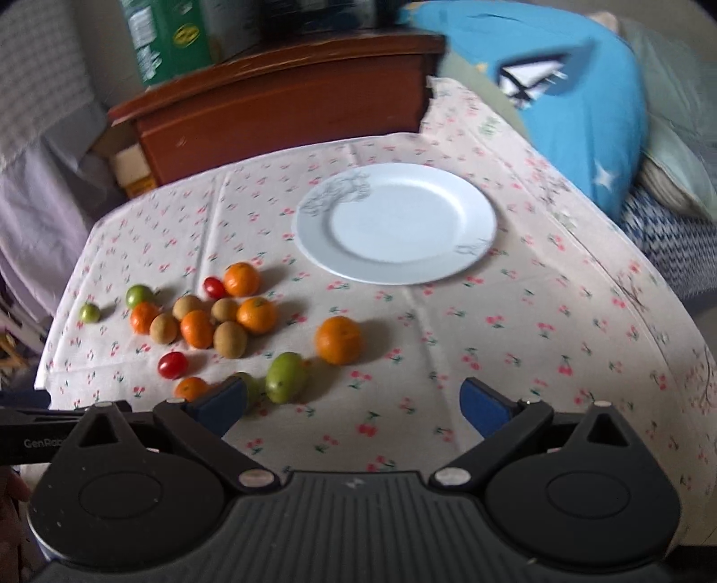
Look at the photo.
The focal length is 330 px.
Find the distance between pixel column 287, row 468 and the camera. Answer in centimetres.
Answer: Approximately 19.5 centimetres
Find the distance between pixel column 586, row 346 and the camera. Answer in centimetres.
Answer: Approximately 22.2 centimetres
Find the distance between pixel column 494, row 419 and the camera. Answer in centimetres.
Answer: Approximately 10.1 centimetres
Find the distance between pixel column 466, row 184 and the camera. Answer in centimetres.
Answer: Approximately 35.6 centimetres
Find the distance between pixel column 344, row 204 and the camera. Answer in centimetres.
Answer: Approximately 36.6 centimetres
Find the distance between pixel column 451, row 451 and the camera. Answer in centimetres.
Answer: Approximately 19.1 centimetres
